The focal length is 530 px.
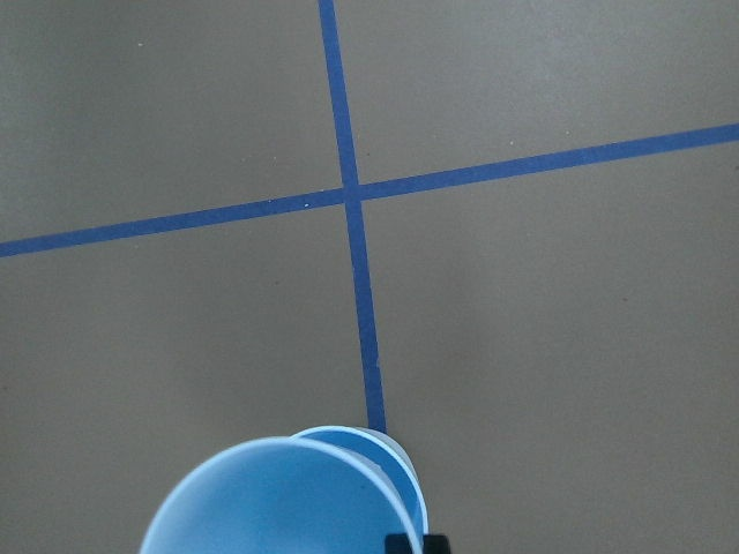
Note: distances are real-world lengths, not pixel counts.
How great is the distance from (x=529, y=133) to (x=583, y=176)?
0.040 meters

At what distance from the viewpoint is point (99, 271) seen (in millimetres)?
339

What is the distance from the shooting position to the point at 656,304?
0.291m

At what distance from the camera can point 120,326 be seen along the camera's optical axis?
331 mm

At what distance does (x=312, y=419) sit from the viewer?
30.6 cm

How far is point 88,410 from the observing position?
12.79 inches

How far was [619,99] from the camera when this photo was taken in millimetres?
311

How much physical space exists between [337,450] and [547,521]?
0.151 metres

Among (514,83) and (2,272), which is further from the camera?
(2,272)

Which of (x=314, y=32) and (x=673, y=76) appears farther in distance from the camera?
(x=314, y=32)

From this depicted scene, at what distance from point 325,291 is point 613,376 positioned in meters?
0.167

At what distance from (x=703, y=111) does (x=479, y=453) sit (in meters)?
0.232

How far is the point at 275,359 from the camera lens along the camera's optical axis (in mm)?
314

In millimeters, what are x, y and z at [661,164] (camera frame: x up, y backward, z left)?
(63, -302, -165)

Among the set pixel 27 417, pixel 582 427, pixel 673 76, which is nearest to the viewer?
pixel 582 427

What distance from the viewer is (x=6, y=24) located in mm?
379

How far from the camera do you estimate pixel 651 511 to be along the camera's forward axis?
0.904 feet

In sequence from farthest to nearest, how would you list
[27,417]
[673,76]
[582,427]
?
[27,417] → [673,76] → [582,427]

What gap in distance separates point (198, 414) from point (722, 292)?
303 mm

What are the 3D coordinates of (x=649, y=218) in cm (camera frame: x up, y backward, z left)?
(3.2, -29.8, -15.7)

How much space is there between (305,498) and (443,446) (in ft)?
0.343

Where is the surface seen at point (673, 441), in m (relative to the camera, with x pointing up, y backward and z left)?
(-0.087, -0.279, -0.160)

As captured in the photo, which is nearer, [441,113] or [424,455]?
[424,455]
